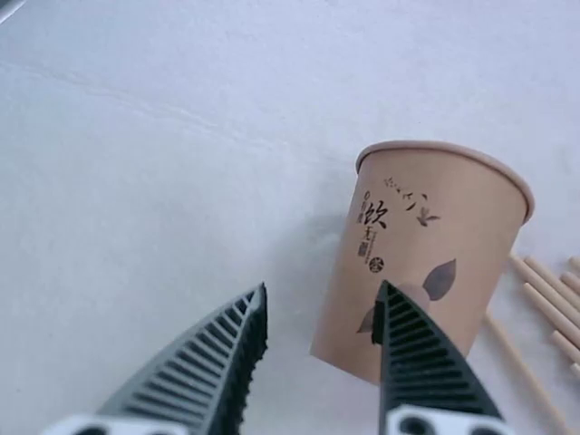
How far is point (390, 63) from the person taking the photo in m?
0.232

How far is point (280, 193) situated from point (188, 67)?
105 mm

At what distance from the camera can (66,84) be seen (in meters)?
0.257

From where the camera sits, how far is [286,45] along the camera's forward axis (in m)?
0.247

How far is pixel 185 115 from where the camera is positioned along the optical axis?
23.5cm

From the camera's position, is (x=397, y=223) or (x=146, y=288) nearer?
(x=397, y=223)

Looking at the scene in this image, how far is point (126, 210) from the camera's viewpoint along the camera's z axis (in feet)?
0.704

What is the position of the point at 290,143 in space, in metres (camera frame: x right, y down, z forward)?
(0.006, -0.037, 0.218)

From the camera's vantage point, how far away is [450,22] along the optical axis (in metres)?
0.238

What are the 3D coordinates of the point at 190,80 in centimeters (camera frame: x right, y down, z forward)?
(-5.3, -7.9, 24.6)

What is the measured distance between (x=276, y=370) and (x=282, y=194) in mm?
82

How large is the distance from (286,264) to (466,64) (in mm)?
147

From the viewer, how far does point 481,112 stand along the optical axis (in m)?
0.211

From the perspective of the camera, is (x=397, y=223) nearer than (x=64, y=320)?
Yes

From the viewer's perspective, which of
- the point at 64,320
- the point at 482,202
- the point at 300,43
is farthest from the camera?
the point at 300,43

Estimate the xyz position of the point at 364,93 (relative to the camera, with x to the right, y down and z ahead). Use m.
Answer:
(0.046, -0.065, 0.226)

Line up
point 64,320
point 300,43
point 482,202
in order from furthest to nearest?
point 300,43, point 64,320, point 482,202

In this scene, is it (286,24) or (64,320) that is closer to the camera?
(64,320)

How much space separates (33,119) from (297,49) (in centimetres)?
16.4

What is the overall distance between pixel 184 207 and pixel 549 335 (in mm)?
171

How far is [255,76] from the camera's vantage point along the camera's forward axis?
0.790ft

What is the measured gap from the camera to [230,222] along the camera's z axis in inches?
8.03

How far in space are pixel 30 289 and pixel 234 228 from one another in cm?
10.5
